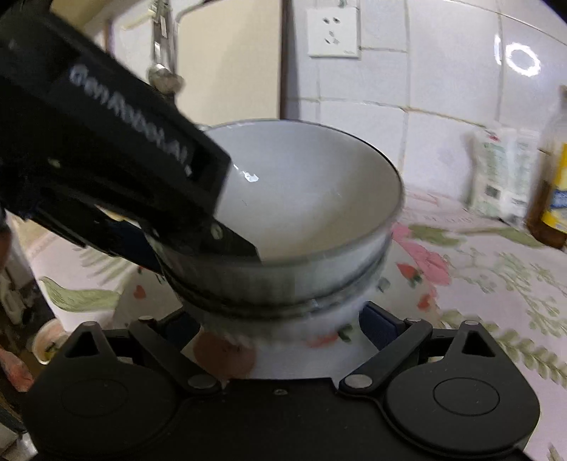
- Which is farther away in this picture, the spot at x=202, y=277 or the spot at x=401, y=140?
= spot at x=401, y=140
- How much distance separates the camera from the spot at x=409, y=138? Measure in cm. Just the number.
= 36.1
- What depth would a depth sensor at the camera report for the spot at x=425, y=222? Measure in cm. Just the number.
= 30.1
